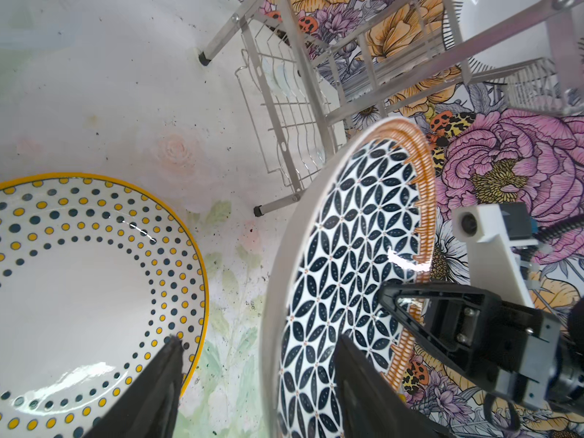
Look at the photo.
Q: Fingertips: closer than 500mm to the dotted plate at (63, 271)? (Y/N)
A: Y
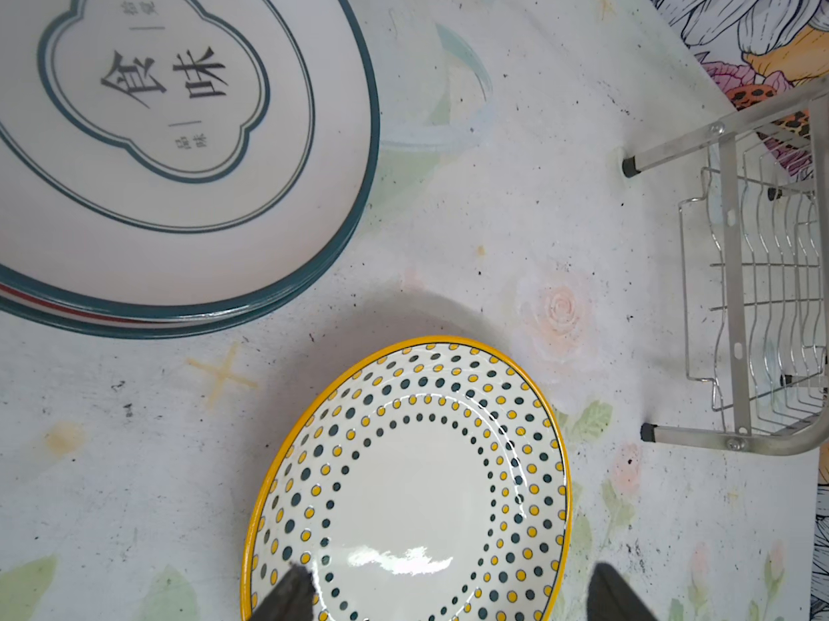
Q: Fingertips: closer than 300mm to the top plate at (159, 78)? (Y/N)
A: Y
